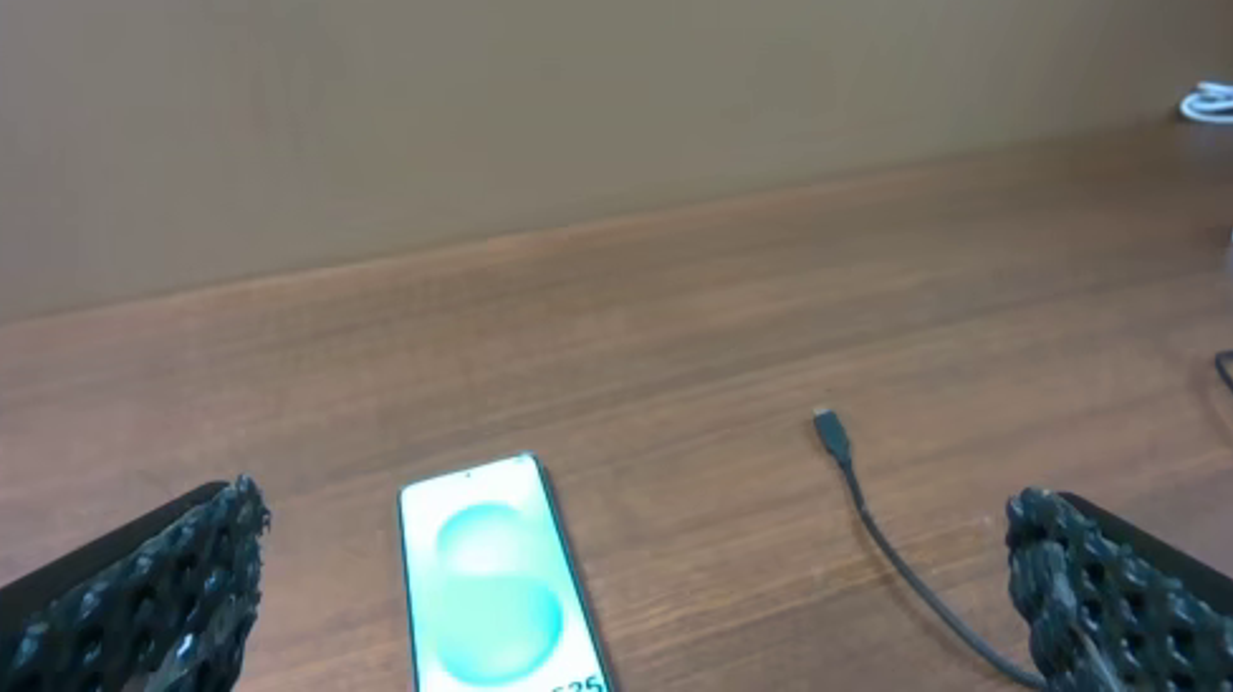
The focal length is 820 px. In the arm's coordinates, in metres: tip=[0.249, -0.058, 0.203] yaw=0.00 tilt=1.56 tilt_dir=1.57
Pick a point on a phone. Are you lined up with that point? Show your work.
Phone: at (501, 625)
Going straight down, the gripper lands: below the picture
Offset right in the picture ≈ -0.068 m
Offset up in the picture ≈ 0.153 m
Picture right, in the arm's axes = (cos(yaw), sin(yaw)) = (cos(0.00), sin(0.00)) = (1.000, 0.000)
Picture up, in the arm's axes = (-sin(yaw), cos(yaw)) = (0.000, 1.000)
Move = offset right × picture right + offset up × picture up = -0.068 × (1.000, 0.000) + 0.153 × (0.000, 1.000) = (-0.068, 0.153) m
New position = tip + move = (0.249, -0.058) + (-0.068, 0.153) = (0.181, 0.095) m
Length of the move = √((-0.068)² + 0.153²) = 0.167 m
Lined up (within 0.02 m)? 0.167 ≥ 0.02, so no
